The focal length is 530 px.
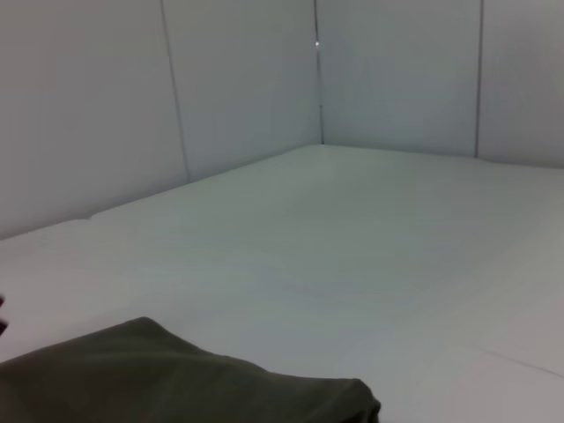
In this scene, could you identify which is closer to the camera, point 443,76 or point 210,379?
point 210,379

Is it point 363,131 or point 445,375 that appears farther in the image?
point 363,131

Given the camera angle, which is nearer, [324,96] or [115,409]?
[115,409]

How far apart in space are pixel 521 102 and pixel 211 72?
0.557 m

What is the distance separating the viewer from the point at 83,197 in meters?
0.891

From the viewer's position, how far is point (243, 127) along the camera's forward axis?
1.101m

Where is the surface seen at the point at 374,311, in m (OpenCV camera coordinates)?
(0.082, 0.091, 0.500)

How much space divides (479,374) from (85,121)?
0.715 meters

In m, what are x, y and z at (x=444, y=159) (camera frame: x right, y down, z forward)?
(0.301, -0.104, 1.026)

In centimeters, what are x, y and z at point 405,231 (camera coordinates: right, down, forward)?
(15.4, 2.2, 69.4)

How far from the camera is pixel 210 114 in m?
1.036

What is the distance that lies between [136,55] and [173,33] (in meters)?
0.084

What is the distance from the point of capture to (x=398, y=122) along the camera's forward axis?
1.096m

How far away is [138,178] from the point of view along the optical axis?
0.957 metres

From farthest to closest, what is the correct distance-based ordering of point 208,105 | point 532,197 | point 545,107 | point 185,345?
point 208,105
point 545,107
point 532,197
point 185,345

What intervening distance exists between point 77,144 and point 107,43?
169 mm

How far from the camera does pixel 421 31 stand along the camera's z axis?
39.37 inches

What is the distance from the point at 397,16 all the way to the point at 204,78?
0.388 metres

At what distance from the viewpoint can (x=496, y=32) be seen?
2.972 ft

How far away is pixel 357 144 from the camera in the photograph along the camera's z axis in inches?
46.92

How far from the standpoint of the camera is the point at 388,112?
1106mm

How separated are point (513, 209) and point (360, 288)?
1.028 feet

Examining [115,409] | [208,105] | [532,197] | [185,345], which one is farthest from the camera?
[208,105]
